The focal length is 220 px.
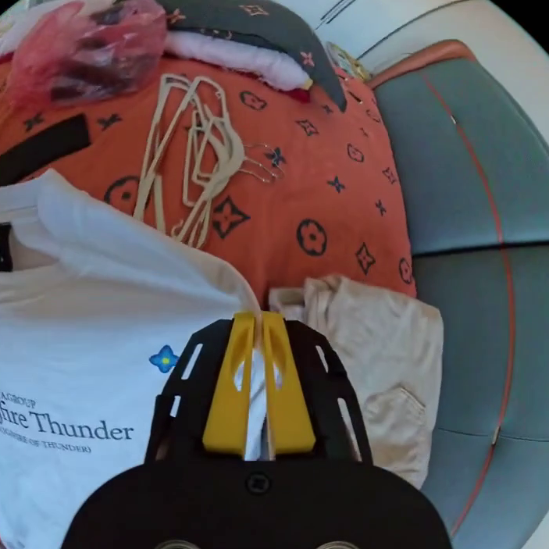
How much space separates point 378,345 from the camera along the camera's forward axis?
25.8 centimetres

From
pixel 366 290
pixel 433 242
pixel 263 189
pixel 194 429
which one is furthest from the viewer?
pixel 433 242

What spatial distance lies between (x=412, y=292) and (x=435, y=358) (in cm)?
29.3

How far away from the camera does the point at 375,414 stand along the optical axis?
0.770ft

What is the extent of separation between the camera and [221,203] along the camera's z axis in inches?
13.02

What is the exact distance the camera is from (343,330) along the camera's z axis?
23.5 cm

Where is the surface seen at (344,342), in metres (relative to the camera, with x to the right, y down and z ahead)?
(0.078, 0.073, 0.231)

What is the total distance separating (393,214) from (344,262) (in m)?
0.28

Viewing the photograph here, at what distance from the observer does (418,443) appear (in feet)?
0.71

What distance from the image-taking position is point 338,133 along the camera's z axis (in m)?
0.54

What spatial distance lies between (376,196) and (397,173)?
9.17 inches

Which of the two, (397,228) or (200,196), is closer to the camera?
(200,196)

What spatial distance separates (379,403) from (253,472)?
10.84 inches

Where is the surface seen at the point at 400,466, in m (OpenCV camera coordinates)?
(0.179, 0.243, 0.195)

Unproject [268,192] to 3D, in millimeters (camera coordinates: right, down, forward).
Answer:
(-9, -144, 379)

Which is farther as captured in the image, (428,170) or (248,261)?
(428,170)

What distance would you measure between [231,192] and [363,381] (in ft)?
1.09

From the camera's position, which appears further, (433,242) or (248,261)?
(433,242)

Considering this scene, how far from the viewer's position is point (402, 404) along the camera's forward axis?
241mm

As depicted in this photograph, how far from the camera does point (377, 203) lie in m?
0.54

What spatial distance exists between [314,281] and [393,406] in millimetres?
202

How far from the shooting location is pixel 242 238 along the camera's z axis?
33.6 cm

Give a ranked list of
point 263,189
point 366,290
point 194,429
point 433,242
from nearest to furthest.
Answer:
point 194,429 → point 366,290 → point 263,189 → point 433,242
